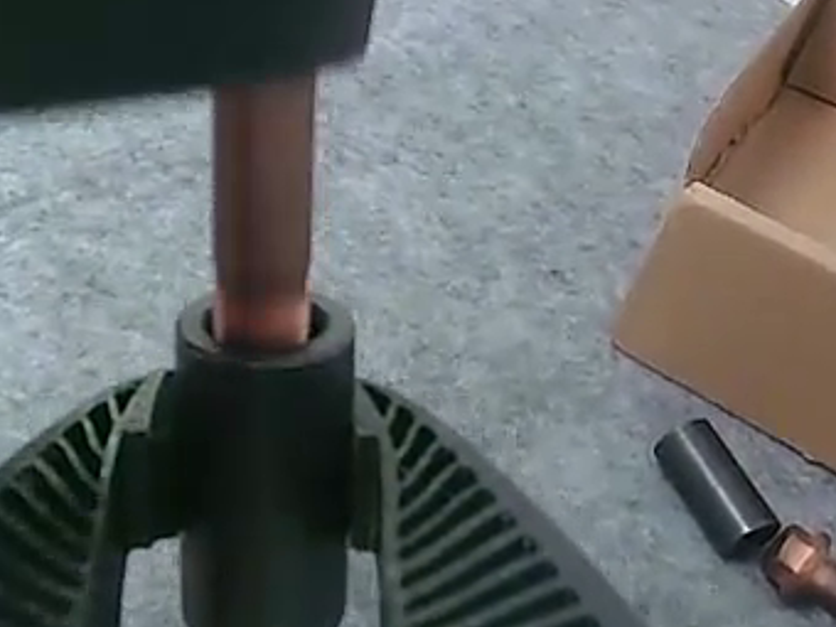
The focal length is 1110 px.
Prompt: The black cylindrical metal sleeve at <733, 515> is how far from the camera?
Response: 29.2 centimeters.

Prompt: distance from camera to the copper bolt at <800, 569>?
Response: 28.4 centimeters.

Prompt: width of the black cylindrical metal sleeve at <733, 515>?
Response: 1.8 centimeters.

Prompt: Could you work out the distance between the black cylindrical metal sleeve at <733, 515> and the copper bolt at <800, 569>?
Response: 2.0 centimeters.

